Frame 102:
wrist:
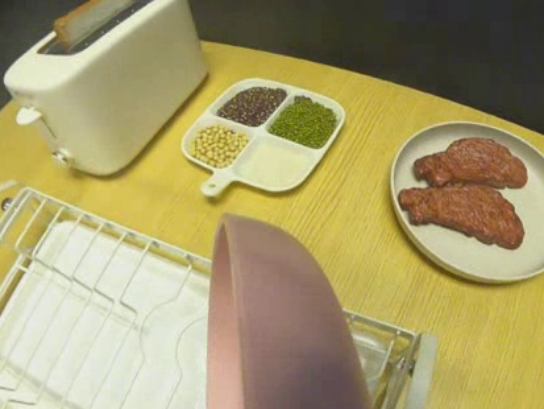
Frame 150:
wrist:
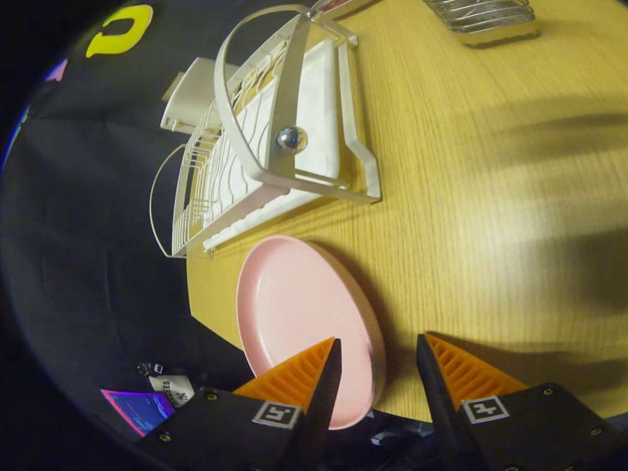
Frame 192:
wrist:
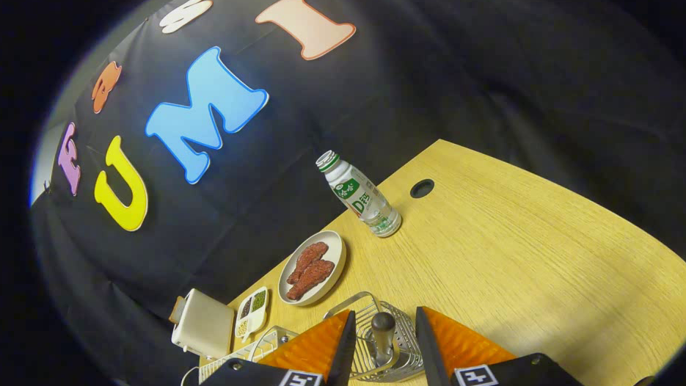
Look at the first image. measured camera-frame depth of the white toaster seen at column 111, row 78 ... 388 millimetres
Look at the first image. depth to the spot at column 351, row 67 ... 560 millimetres
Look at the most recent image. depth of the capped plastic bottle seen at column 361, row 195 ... 364 millimetres
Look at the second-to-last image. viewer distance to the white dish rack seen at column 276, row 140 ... 120 millimetres
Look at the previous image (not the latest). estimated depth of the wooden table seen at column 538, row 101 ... 83 millimetres
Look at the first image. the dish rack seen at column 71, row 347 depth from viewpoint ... 345 millimetres
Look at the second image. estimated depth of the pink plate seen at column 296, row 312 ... 226 millimetres
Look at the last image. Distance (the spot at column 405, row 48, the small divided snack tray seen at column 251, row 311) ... 871 millimetres
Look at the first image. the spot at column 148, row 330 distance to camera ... 348 millimetres
